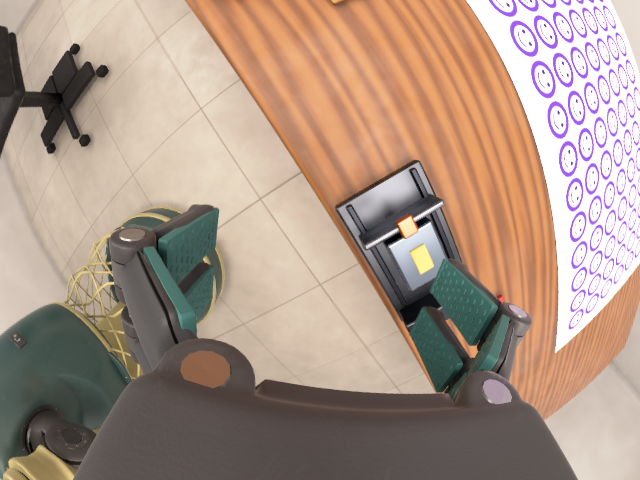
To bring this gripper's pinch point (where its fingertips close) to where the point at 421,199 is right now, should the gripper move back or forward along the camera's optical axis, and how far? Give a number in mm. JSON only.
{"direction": "forward", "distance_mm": 118}

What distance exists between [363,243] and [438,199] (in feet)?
0.268

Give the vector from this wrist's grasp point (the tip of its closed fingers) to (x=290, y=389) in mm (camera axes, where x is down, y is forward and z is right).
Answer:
(5, -88, -8)

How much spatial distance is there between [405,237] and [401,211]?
0.038 meters

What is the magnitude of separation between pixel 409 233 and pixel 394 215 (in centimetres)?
3.6

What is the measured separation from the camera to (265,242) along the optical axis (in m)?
1.072

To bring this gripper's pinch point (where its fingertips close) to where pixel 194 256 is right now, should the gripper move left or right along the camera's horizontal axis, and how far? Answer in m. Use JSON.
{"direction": "left", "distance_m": 0.053}

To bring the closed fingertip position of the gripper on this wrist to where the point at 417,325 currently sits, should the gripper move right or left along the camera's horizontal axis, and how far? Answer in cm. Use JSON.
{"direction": "right", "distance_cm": 5.1}

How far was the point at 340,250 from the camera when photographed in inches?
42.74

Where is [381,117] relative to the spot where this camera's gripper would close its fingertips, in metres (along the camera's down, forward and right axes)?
(-0.142, 0.109, 0.059)

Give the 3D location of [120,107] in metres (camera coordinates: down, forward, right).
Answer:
(-0.607, 0.843, -0.914)

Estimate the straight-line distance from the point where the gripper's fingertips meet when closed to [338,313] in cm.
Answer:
112.0

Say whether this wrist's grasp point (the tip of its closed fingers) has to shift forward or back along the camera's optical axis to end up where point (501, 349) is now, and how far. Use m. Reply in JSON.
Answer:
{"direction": "back", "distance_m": 0.071}

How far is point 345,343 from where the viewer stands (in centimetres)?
126.3

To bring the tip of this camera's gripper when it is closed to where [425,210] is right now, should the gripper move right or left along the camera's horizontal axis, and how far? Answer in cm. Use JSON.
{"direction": "right", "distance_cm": 9.2}

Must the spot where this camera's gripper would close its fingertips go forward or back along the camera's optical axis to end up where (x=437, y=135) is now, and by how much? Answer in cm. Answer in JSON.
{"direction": "forward", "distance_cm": 11.4}

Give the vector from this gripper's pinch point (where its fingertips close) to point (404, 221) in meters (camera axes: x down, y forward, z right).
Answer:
(-0.036, 0.089, 0.070)

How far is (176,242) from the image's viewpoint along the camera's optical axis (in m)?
0.078

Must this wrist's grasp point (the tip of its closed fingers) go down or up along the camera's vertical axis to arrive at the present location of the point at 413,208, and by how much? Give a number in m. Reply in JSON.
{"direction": "up", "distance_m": 0.050}

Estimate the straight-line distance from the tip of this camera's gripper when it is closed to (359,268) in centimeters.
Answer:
100.7
